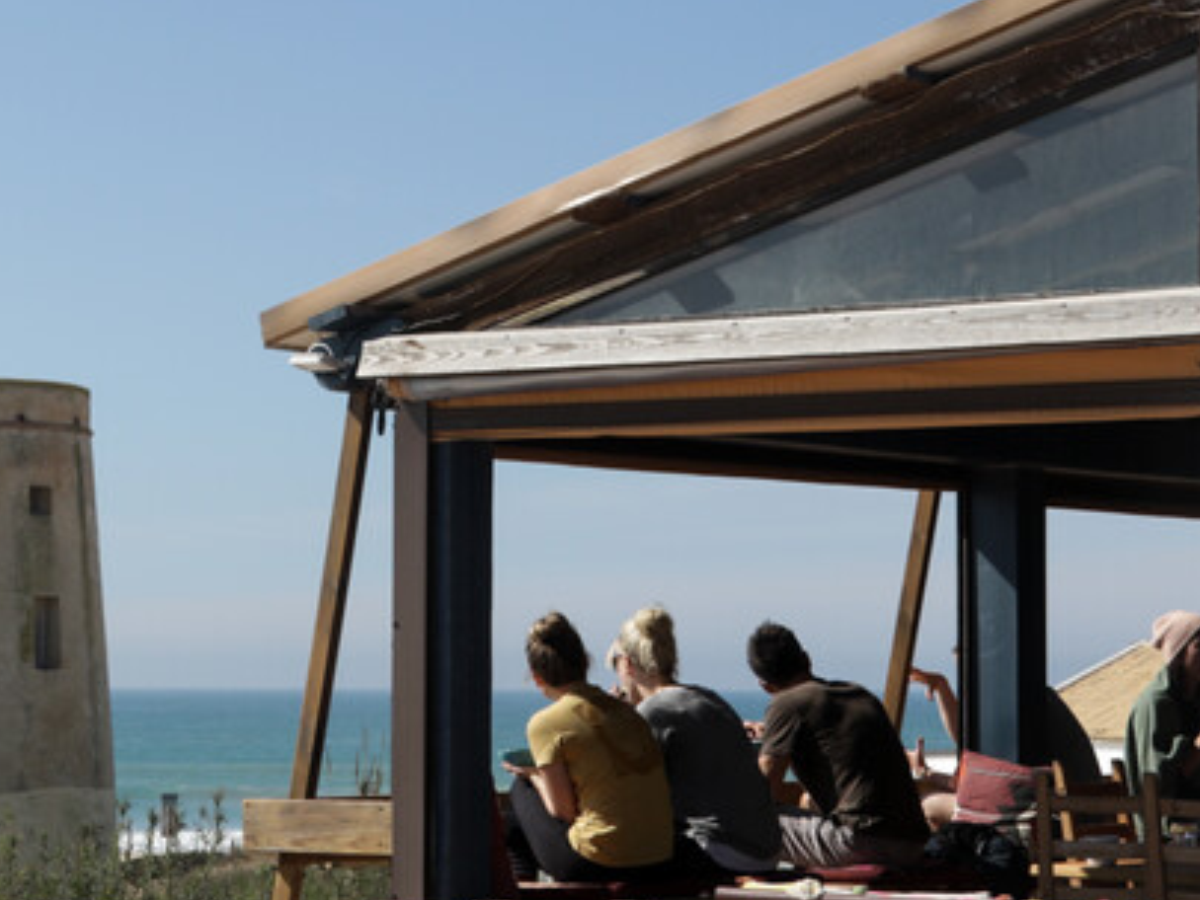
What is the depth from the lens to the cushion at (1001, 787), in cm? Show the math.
Opposite edges: (954, 788), (1037, 788)
Physical size across the view ≈ 31.6 cm
Size in pixels = 1037 − 954 = 83 px
Focal length ≈ 2580 px
Distance from the camera = focal length × physical size ÷ size in pixels = 2580 × 31.6 ÷ 83 = 982.3 cm
